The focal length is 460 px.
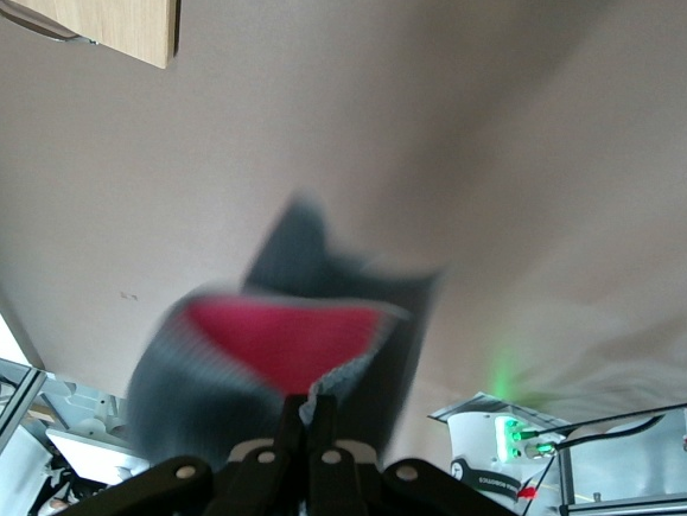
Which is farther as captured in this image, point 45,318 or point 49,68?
point 45,318

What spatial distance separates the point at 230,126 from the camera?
0.450 meters

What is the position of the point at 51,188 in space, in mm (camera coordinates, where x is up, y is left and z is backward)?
(91, 378, -590)

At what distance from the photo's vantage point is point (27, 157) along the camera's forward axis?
1.800 ft

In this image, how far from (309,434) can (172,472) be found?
0.133ft

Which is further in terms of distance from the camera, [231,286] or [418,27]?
[231,286]

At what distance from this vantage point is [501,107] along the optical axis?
378 millimetres

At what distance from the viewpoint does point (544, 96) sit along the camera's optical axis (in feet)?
1.191

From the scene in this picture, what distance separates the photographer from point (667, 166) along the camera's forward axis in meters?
0.391

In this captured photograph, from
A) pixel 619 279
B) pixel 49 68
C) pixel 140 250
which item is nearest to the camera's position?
pixel 49 68

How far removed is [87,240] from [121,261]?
0.058 metres

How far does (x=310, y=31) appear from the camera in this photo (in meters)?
0.359

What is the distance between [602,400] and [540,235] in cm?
44.2

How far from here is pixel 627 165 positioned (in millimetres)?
398

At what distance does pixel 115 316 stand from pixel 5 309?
0.293 metres

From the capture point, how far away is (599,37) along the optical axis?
320 millimetres

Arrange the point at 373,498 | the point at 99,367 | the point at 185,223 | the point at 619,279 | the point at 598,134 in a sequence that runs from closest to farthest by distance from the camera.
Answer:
1. the point at 373,498
2. the point at 598,134
3. the point at 619,279
4. the point at 185,223
5. the point at 99,367

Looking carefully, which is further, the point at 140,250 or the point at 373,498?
the point at 140,250

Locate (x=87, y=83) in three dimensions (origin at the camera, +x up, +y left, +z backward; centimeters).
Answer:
(17.0, 24.9, -44.2)

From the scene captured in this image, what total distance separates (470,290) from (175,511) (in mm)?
525

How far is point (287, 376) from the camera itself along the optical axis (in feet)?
0.536

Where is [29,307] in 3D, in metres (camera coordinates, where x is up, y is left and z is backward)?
(-0.103, 0.647, -0.937)
